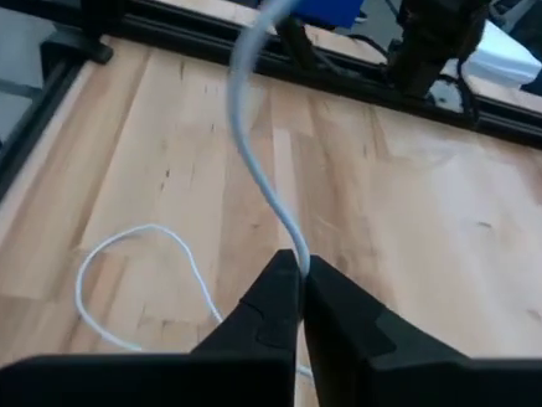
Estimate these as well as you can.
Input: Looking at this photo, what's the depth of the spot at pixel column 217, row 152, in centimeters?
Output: Around 34.0 cm
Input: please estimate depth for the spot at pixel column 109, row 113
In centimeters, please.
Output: Around 33.1 cm
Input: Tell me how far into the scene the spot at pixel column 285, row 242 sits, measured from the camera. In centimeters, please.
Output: Around 29.6 cm
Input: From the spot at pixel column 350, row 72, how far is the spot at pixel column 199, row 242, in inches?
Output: Around 11.9 in
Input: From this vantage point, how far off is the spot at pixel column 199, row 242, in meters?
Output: Around 0.272 m
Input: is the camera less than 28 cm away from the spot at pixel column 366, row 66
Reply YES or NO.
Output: NO
